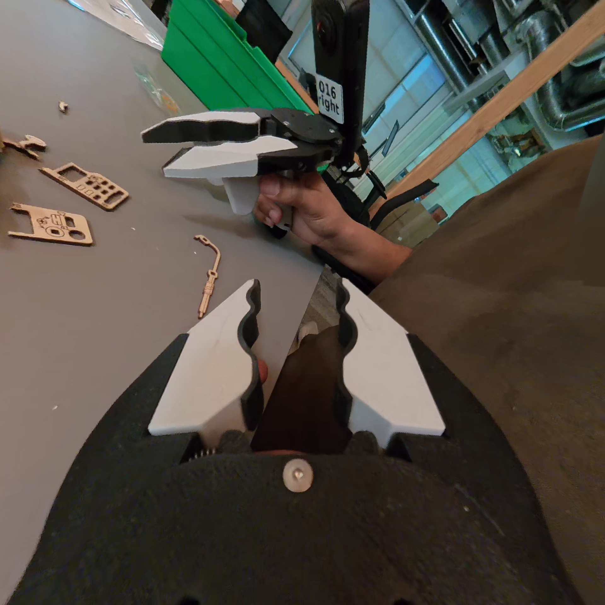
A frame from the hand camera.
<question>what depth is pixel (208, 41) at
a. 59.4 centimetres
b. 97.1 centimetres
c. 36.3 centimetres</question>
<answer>c.</answer>
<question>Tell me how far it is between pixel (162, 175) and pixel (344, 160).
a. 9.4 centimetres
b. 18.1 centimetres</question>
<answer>b.</answer>
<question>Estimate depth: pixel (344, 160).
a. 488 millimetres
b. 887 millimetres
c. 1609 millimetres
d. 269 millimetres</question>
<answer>d.</answer>
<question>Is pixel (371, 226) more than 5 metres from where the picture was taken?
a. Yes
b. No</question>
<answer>b.</answer>
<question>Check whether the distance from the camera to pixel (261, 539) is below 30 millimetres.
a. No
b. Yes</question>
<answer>a.</answer>
